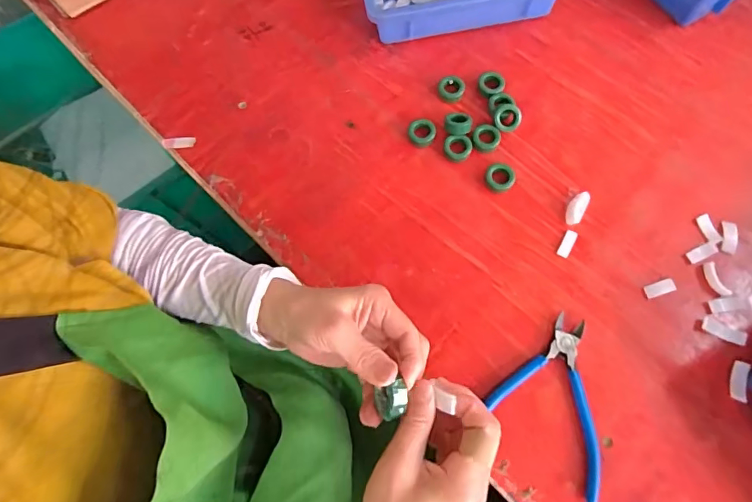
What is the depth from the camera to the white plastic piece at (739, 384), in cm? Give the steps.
Edge pixels: (741, 360), (737, 402)
Physical size across the view ≈ 3.8 cm
Size in pixels = √((741 − 737)² + (402 − 360)²) = 42 px
Focal length ≈ 460 px
Distance from the camera = focal length × physical size / size in pixels = 460 × 3.8 / 42 = 41.6 cm
